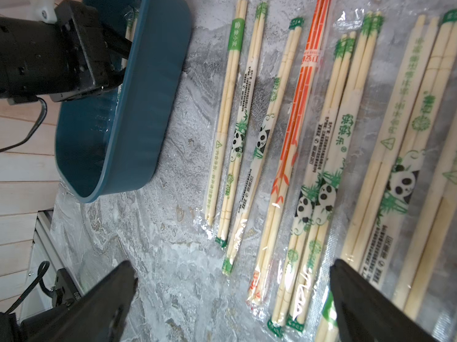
The shallow dark teal plastic tray at [103, 124] is positioned to the gripper's left.
Seen from the wrist camera, the panda at [304, 210] is offset from the fingertips by 4.8 cm right.
In the gripper's forward direction, the gap from the tips to the panda at [304, 210] measures 5.3 cm.
